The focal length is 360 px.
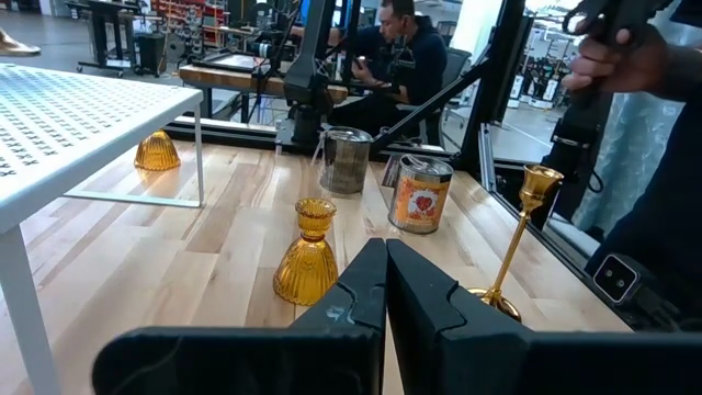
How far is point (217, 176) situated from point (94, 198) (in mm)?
175

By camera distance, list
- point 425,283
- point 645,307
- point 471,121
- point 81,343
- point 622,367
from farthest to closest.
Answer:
point 471,121 → point 645,307 → point 81,343 → point 425,283 → point 622,367

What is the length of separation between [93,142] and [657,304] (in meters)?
0.544

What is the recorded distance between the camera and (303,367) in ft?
0.117

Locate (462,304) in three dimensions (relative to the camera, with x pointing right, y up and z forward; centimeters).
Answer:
(2.0, -1.9, 6.6)

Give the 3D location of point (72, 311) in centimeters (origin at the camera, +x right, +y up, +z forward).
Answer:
(-23.8, -9.4, 29.8)

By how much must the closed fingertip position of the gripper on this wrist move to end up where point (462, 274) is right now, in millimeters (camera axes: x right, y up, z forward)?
(124, -72, 326)

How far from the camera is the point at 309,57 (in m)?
0.670

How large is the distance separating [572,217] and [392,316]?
2.030 feet

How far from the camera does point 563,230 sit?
1.850 feet

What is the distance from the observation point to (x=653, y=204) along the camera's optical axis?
16.80 inches

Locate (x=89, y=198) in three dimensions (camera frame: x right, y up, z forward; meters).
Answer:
(-0.348, 0.003, 0.463)

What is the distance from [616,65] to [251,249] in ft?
1.511

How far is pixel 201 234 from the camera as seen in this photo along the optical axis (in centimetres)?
43.0

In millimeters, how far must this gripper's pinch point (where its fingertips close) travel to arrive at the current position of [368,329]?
52

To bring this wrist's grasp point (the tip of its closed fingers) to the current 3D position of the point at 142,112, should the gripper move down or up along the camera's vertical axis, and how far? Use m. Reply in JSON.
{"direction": "up", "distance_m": 0.095}

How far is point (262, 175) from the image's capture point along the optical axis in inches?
24.41

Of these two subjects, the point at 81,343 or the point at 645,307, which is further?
the point at 645,307

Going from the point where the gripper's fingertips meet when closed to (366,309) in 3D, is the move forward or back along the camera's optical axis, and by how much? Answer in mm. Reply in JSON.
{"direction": "back", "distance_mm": 45}

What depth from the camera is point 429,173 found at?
0.480m

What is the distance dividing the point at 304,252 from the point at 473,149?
565mm

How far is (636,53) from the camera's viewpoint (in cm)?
38.0

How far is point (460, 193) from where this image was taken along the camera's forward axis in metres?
0.684

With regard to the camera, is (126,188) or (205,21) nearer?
(126,188)

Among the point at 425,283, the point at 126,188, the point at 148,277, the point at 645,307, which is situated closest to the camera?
the point at 425,283

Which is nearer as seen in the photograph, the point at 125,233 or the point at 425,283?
the point at 425,283

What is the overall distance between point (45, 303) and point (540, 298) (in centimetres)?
49.7
